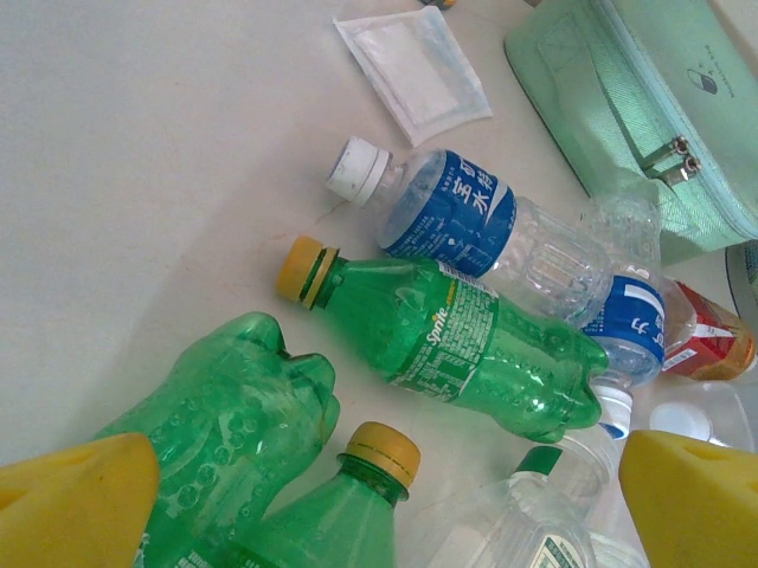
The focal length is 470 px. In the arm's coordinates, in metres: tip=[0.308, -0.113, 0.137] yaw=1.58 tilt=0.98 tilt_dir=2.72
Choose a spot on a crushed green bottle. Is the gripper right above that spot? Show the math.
Crushed green bottle: pixel (226, 414)
Where the gripper would land: (272, 468)
Gap right in the picture ≈ -0.017 m
Gap up in the picture ≈ 0.015 m
Picture right, in the arm's axes = (cos(yaw), sin(yaw)) = (cos(1.58), sin(1.58)) = (-0.009, 1.000)
Picture up, in the arm's axes = (-sin(yaw), cos(yaw)) = (-1.000, -0.009)
Move = gap right × picture right + gap up × picture up = -0.017 × (-0.009, 1.000) + 0.015 × (-1.000, -0.009) = (-0.015, -0.017) m
Target = tip + move = (0.308, -0.113) + (-0.015, -0.017) = (0.293, -0.130) m
Distance to move = √((-0.015)² + (-0.017)²) = 0.023 m
Lined up (within 0.02 m)? 0.023 ≥ 0.02, so no
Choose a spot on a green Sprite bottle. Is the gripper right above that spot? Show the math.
Green Sprite bottle: pixel (474, 343)
Where the gripper would land: (272, 468)
Gap right in the picture ≈ 0.081 m
Gap up in the picture ≈ 0.050 m
Picture right, in the arm's axes = (cos(yaw), sin(yaw)) = (cos(1.58), sin(1.58)) = (-0.009, 1.000)
Picture up, in the arm's axes = (-sin(yaw), cos(yaw)) = (-1.000, -0.009)
Move = gap right × picture right + gap up × picture up = 0.081 × (-0.009, 1.000) + 0.050 × (-1.000, -0.009) = (-0.051, 0.081) m
Target = tip + move = (0.308, -0.113) + (-0.051, 0.081) = (0.257, -0.032) m
Distance to move = √((-0.051)² + 0.081²) = 0.096 m
Lined up (within 0.02 m)? 0.096 ≥ 0.02, so no
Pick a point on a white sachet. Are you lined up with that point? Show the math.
White sachet: pixel (415, 71)
Where the gripper would land: (272, 468)
Gap right in the picture ≈ 0.093 m
Gap up in the picture ≈ 0.259 m
Picture right, in the arm's axes = (cos(yaw), sin(yaw)) = (cos(1.58), sin(1.58)) = (-0.009, 1.000)
Picture up, in the arm's axes = (-sin(yaw), cos(yaw)) = (-1.000, -0.009)
Move = gap right × picture right + gap up × picture up = 0.093 × (-0.009, 1.000) + 0.259 × (-1.000, -0.009) = (-0.260, 0.091) m
Target = tip + move = (0.308, -0.113) + (-0.260, 0.091) = (0.048, -0.022) m
Distance to move = √((-0.260)² + 0.091²) = 0.275 m
Lined up (within 0.02 m)? 0.275 ≥ 0.02, so no
